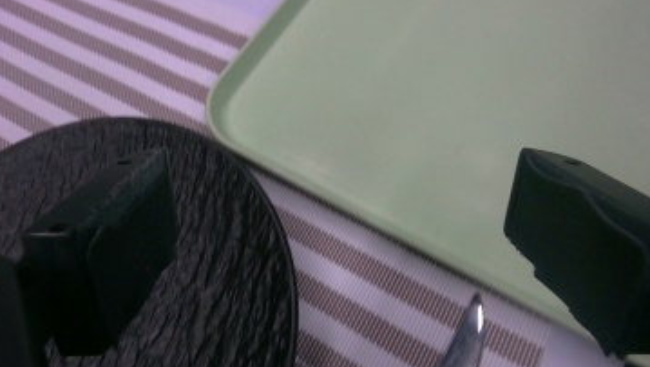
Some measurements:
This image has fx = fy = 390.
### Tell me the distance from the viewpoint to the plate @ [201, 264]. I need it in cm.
18.4 cm.

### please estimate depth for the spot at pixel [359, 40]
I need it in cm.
Maybe 24.3 cm.

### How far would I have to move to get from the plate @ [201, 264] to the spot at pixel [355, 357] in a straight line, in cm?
8.2 cm or so.

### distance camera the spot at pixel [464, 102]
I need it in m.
0.219 m.

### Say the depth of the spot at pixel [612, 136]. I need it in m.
Maybe 0.205 m.

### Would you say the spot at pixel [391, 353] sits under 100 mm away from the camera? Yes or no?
no

